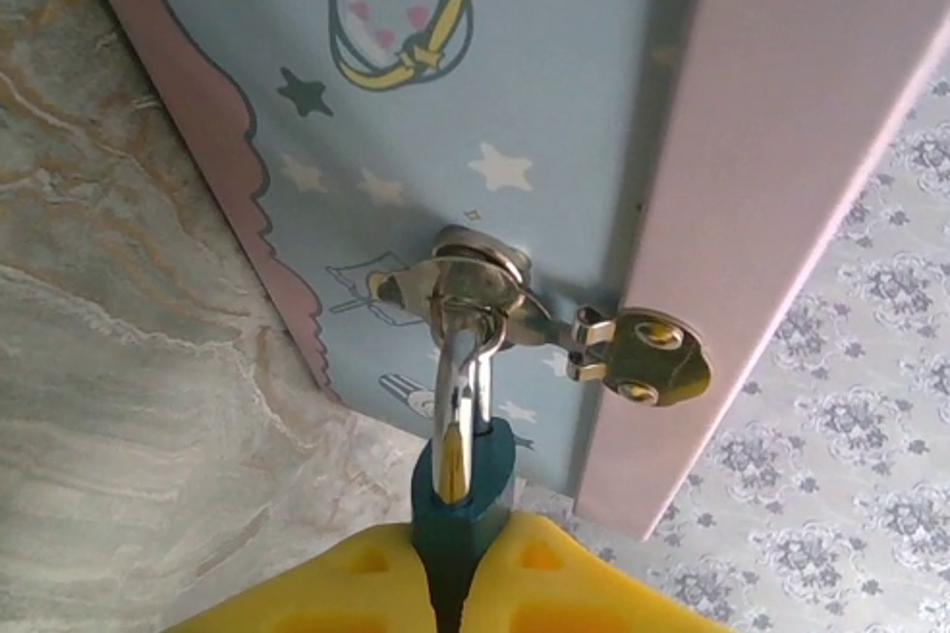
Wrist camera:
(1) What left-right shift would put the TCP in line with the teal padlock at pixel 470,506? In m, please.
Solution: 0.003 m right.
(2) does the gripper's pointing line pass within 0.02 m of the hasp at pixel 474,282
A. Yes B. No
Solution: B
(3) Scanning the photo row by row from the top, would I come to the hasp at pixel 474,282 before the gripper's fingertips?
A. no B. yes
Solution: B
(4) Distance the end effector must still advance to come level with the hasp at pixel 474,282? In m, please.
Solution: 0.010 m.
